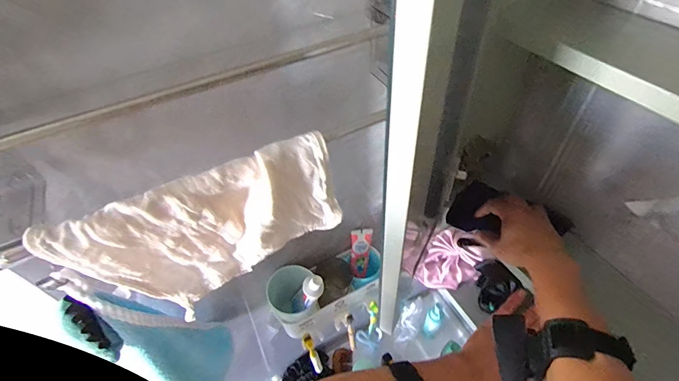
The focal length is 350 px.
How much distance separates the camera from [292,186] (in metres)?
0.307

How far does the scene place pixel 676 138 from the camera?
0.342m

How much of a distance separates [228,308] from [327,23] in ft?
1.527

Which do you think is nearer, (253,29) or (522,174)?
(253,29)

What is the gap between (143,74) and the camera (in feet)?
0.948

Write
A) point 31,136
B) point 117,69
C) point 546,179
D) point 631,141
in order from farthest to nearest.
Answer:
point 546,179
point 631,141
point 117,69
point 31,136

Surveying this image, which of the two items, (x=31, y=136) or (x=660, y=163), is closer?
(x=31, y=136)

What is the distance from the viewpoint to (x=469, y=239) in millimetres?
612

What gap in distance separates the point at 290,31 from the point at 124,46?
136mm

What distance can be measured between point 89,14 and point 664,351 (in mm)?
793

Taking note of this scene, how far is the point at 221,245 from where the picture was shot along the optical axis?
317 millimetres

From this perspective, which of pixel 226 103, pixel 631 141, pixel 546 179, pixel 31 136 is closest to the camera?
pixel 31 136

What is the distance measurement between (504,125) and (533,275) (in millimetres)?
241

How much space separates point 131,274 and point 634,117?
0.506 meters

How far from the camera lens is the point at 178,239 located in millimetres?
284

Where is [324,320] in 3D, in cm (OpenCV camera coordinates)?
(-2.5, 22.2, 59.9)

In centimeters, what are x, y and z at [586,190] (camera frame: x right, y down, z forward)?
(31.3, 0.0, 44.2)

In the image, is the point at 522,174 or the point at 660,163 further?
the point at 522,174

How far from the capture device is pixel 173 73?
11.70 inches

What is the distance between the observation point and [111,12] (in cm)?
25.5

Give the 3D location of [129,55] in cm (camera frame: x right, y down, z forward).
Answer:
(-16.6, -10.7, 27.6)

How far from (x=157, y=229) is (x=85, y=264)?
0.175ft

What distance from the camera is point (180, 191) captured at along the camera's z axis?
26.3 cm
